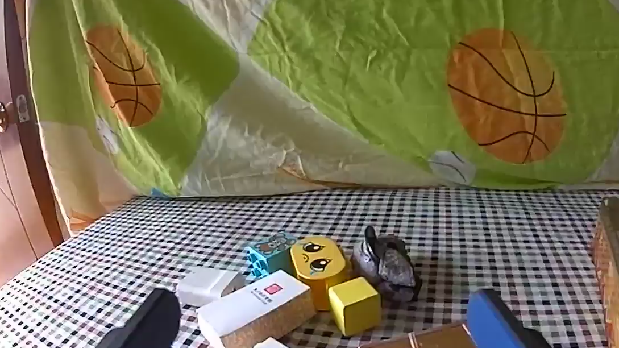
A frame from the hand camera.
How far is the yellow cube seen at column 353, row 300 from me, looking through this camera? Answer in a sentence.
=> Measured from the camera, the yellow cube seen at column 353, row 300 is 22.5 centimetres away.
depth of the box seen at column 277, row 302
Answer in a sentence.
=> The box seen at column 277, row 302 has a depth from the camera of 23.3 centimetres.
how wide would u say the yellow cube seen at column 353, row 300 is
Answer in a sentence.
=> A gripper closing on the yellow cube seen at column 353, row 300 needs an opening of about 3.5 centimetres.
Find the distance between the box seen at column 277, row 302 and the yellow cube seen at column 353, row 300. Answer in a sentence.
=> From the box seen at column 277, row 302 to the yellow cube seen at column 353, row 300 it is 5.3 centimetres.
